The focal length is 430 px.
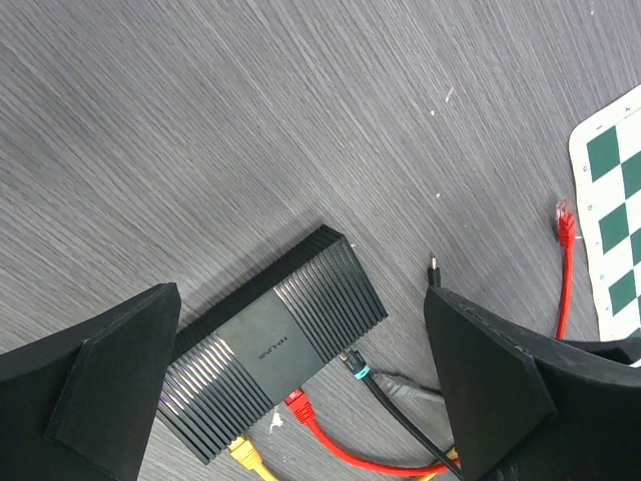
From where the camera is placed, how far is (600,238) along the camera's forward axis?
39.2 cm

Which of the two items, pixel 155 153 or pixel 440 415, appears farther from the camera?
pixel 440 415

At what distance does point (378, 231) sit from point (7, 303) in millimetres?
212

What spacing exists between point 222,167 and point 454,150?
6.36 inches

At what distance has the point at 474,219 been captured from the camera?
323 millimetres

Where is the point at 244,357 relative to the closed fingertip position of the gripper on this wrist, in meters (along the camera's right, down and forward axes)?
(-0.035, 0.046, 0.088)

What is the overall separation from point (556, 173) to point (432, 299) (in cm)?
26.8

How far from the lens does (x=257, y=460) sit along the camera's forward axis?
0.269m

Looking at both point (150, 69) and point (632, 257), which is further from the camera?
point (632, 257)

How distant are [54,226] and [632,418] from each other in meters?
0.229

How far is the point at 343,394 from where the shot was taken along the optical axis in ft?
1.006

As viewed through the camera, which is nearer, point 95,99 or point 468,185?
point 95,99

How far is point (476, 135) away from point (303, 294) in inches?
6.67

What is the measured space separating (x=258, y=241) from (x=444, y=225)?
138 millimetres

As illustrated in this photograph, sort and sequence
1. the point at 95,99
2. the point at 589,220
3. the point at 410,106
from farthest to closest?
1. the point at 589,220
2. the point at 410,106
3. the point at 95,99

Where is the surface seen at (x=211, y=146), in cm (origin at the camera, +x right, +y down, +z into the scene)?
(-5.9, -5.0, 23.1)

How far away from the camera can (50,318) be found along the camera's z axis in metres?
0.215

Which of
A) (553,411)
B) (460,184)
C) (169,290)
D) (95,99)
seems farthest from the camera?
(460,184)

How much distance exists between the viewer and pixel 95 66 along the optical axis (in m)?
0.199

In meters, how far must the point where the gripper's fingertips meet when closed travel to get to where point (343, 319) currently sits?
0.116

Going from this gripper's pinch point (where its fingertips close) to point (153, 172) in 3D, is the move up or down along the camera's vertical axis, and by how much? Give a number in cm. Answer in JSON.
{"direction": "up", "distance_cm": 5.4}

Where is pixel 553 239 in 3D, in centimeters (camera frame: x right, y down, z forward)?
(19.6, 0.0, 36.8)

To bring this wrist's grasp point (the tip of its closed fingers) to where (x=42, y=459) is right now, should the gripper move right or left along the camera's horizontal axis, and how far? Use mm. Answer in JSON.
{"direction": "left", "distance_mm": 40}

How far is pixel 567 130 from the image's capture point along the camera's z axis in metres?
0.345

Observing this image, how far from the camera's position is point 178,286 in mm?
240

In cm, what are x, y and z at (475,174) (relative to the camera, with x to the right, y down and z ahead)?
(11.1, -4.7, 31.5)

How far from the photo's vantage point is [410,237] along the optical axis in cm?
30.2
